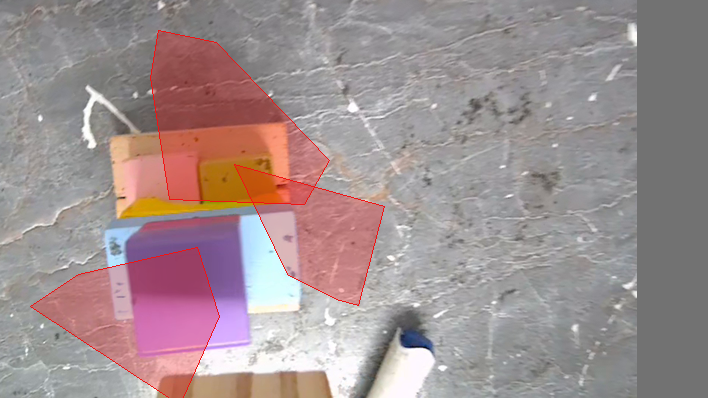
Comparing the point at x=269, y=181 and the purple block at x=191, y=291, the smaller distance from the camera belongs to the purple block at x=191, y=291.
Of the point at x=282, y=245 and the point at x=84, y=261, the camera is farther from the point at x=84, y=261.
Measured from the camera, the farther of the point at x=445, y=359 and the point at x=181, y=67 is the point at x=445, y=359.
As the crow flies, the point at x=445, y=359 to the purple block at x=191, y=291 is 17 centimetres.
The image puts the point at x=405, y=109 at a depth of 24 centimetres.
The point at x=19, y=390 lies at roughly 23 centimetres from the camera.
